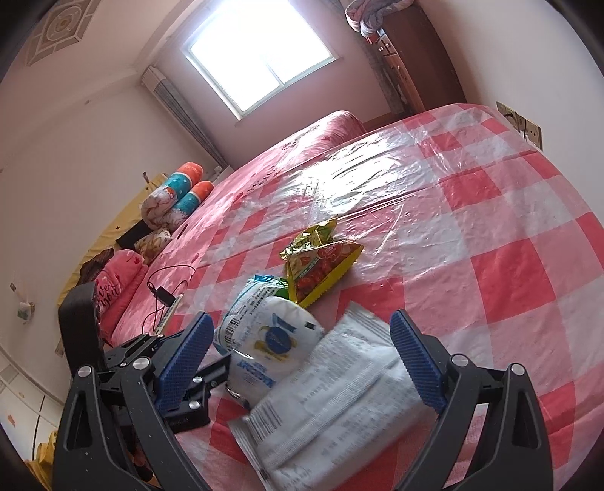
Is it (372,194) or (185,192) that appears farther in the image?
(185,192)

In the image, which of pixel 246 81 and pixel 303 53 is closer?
pixel 303 53

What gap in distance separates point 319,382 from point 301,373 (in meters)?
0.017

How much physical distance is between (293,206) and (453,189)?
246 mm

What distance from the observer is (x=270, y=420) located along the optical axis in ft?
0.408

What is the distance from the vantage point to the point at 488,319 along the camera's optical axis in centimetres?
10.8

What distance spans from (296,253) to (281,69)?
2.778 meters

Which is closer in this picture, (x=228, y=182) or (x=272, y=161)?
(x=272, y=161)

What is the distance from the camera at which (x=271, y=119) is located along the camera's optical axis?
8.076ft

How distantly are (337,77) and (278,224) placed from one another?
2.414m

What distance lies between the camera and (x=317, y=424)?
10.9 cm

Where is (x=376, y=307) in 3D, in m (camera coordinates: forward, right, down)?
(0.170, 0.055, 0.044)

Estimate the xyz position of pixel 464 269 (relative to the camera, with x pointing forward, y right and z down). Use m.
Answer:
(0.141, 0.118, 0.014)

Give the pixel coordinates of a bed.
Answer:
[287,151]

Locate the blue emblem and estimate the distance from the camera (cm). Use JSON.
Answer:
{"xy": [272, 340], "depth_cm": 17.0}

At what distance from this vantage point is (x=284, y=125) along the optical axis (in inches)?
97.63

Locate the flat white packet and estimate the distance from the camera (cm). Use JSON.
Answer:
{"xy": [340, 393], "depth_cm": 12.1}

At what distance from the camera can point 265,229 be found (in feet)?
1.229

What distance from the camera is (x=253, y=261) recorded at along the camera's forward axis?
329 mm

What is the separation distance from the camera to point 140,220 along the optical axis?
1965 millimetres
